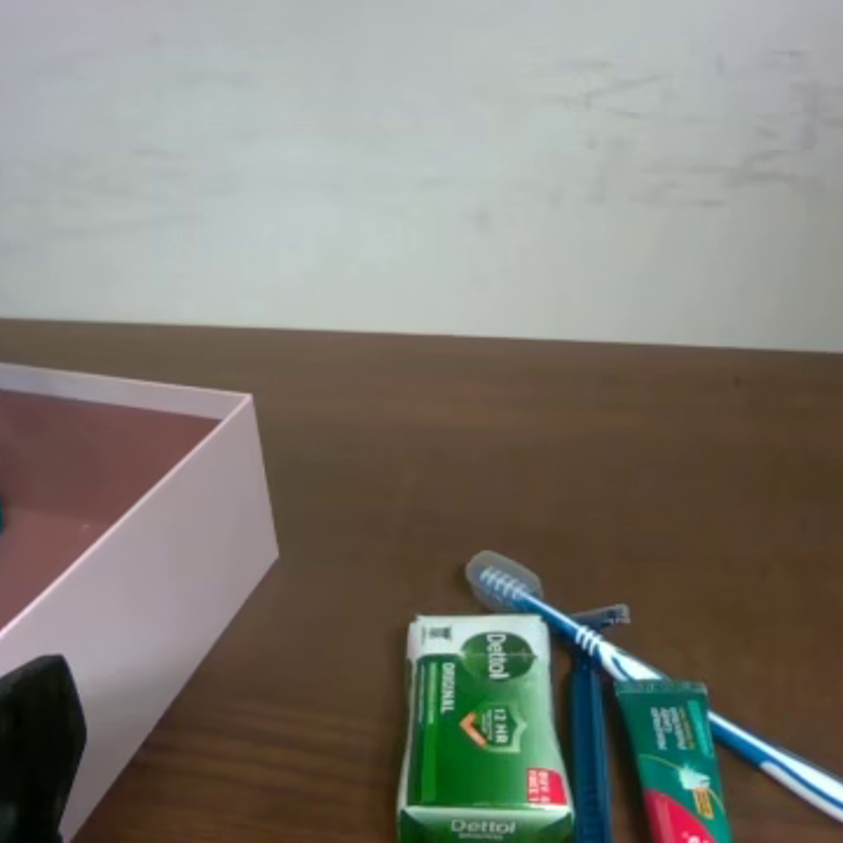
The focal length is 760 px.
<question>If this photo were flipped top-to-bottom, would the green Dettol soap packet seen at [485, 792] appear to the left or right of the toothpaste tube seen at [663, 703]?</question>
<answer>left</answer>
<question>After a horizontal flip (left swapped with right), which half of the image would the toothpaste tube be in, right or left?</question>
<answer>left</answer>
